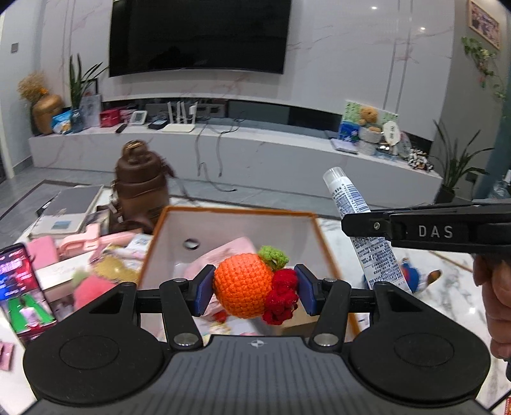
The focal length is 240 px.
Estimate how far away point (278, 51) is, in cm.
114.1
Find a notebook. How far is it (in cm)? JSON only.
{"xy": [64, 215], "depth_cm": 42.8}
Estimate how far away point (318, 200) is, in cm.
142.8
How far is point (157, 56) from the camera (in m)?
1.192
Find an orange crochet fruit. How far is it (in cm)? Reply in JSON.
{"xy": [242, 282], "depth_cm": 12.4}
